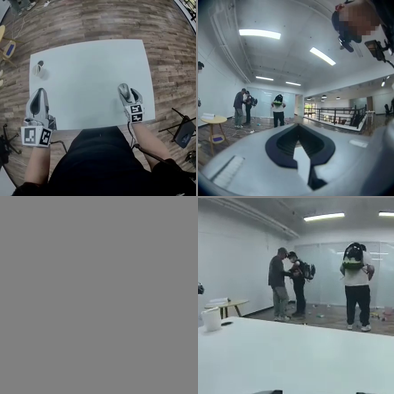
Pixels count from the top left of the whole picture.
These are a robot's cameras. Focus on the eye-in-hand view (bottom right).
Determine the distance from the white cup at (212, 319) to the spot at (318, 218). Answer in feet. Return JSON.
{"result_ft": 12}

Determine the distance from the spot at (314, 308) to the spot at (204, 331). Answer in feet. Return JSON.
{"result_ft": 12}

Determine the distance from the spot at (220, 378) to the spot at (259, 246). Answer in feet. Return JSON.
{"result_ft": 13}

